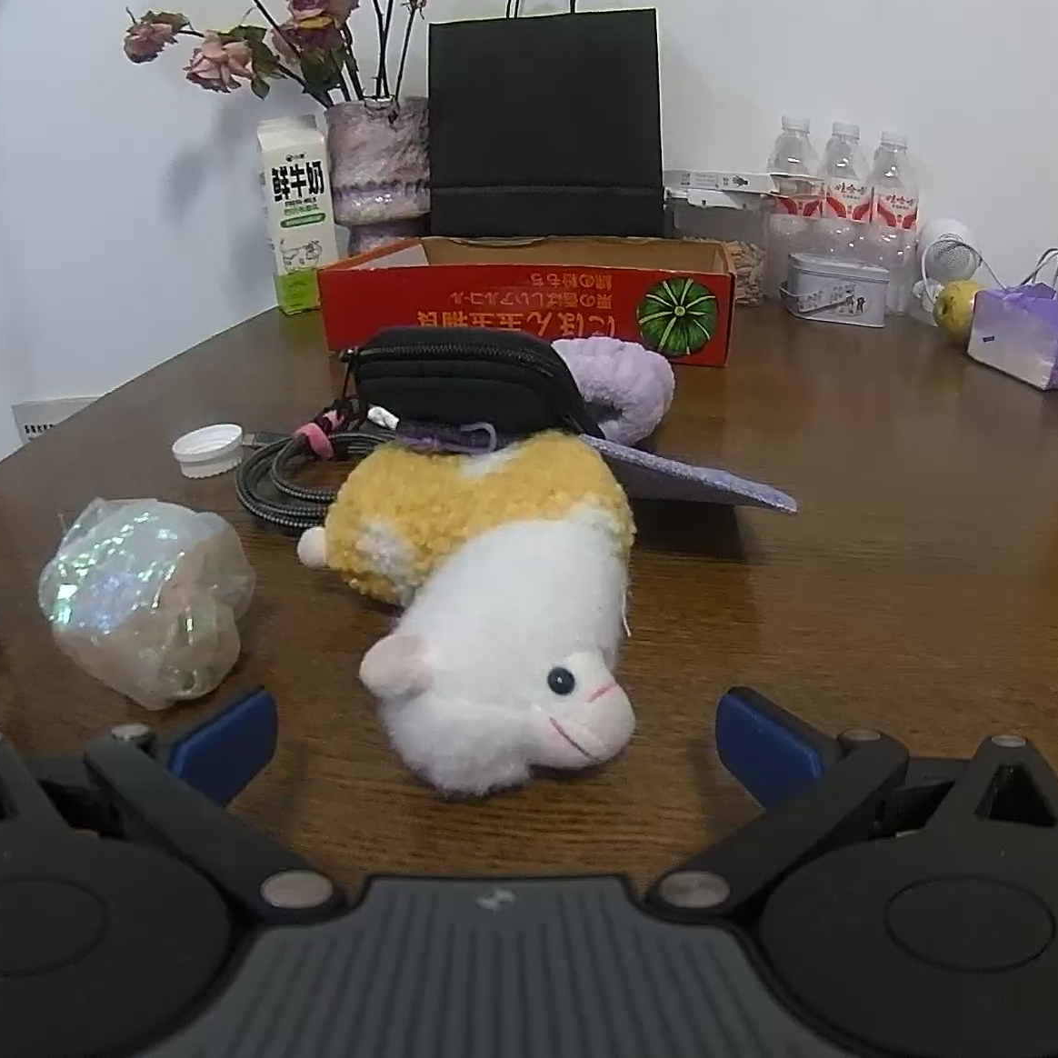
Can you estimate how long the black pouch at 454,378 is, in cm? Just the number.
7.1

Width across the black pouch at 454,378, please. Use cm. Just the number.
3.0

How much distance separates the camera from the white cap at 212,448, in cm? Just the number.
33.3

